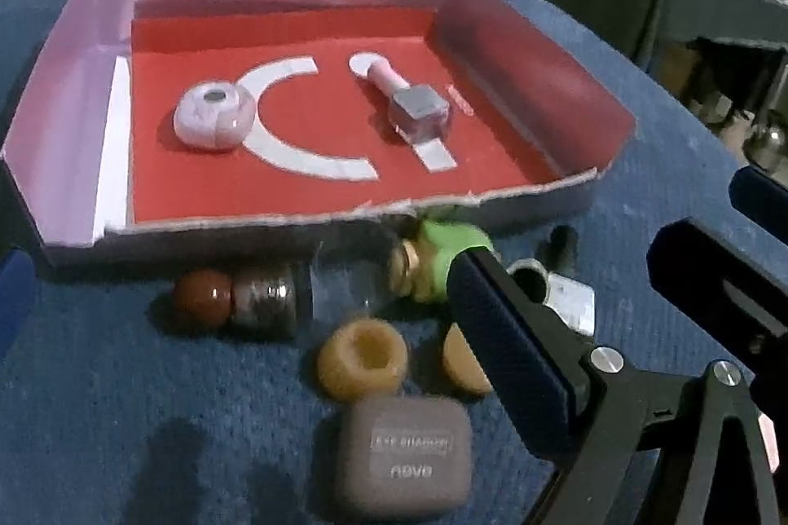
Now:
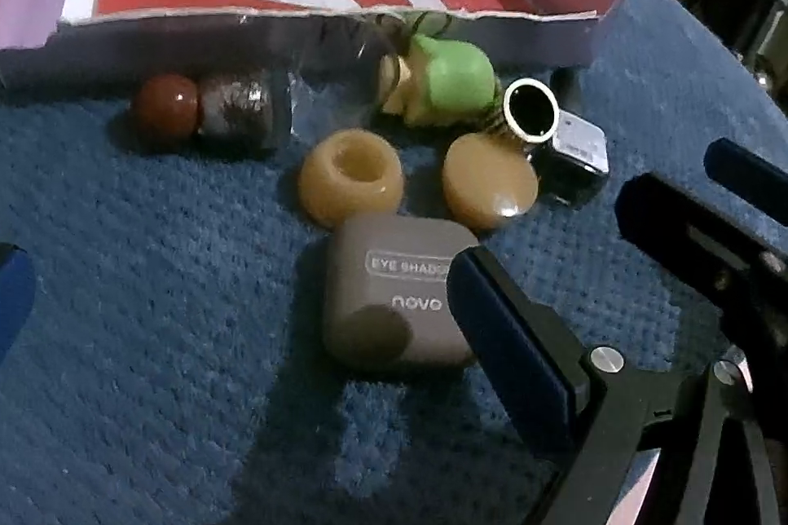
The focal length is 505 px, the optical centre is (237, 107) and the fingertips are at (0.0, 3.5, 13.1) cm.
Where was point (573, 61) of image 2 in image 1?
[573, 210]
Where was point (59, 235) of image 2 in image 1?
[112, 410]
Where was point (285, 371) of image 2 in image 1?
[304, 522]
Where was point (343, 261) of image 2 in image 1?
[354, 436]
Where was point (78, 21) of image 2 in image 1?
[122, 229]
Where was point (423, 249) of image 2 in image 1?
[420, 425]
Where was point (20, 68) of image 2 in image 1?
[68, 257]
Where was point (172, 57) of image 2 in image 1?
[207, 248]
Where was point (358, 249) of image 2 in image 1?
[366, 428]
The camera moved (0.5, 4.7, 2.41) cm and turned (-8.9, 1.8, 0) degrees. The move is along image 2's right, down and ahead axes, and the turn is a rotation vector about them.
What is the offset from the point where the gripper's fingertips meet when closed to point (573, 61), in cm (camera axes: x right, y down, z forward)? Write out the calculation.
Same point in image 1: (573, 210)
Lens distortion: too large to triangulate
Estimated depth ≈ 23.4 cm
Right of the camera ≈ 18.6 cm
Down from the camera ≈ -2.5 cm
From the fingertips = (right, down, depth) - fingertips = (18.6, -2.5, 23.4) - (0.0, 3.5, 13.1) = (18.6, -6.0, 10.3) cm
Between the fingers? no
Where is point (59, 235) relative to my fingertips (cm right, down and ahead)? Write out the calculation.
Same point in image 1: (112, 410)
Lens distortion: too large to triangulate
Estimated depth ≈ 15.2 cm
Right of the camera ≈ -5.8 cm
Down from the camera ≈ 4.1 cm
From the fingertips = (right, down, depth) - fingertips = (-5.8, 4.1, 15.2) - (0.0, 3.5, 13.1) = (-5.8, 0.6, 2.1) cm
Between the fingers? no
